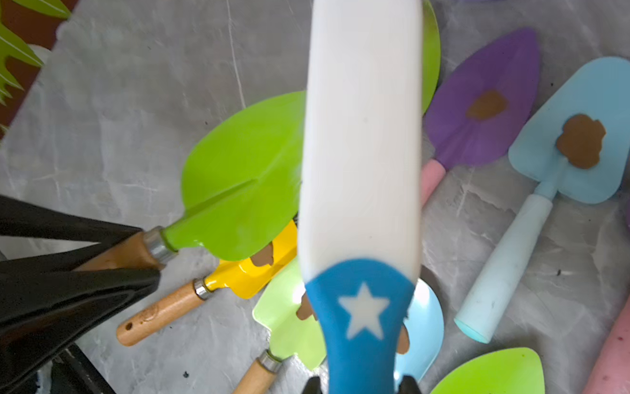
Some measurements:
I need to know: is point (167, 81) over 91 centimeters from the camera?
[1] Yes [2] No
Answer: 2
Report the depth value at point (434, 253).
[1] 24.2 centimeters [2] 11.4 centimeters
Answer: 1
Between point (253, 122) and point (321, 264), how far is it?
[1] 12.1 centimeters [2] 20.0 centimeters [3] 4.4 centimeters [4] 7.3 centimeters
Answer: 1
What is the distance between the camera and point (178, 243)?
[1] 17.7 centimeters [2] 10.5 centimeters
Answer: 1
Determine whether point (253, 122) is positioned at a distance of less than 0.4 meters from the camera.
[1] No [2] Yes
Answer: 2
